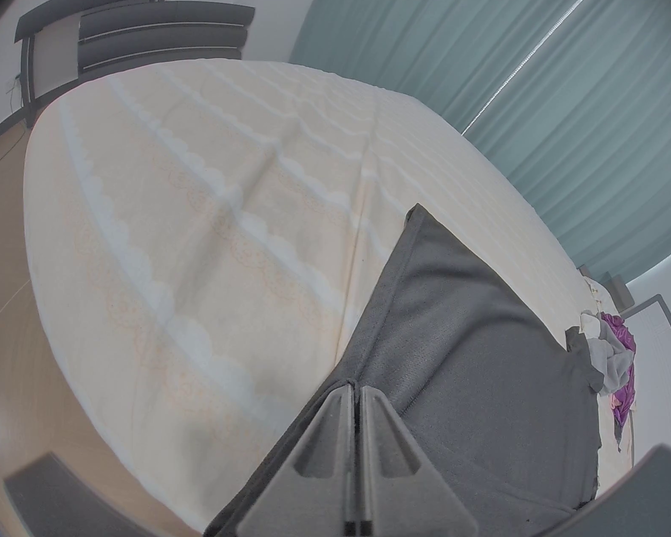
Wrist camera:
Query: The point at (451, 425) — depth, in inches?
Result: 4.6in.
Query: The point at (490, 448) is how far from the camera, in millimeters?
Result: 114mm.
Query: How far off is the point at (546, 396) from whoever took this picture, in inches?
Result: 6.7in.
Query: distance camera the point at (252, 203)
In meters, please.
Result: 0.156m.
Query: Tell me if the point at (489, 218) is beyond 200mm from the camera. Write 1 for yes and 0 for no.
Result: 1
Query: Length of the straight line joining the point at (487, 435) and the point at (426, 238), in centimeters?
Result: 18.3cm.
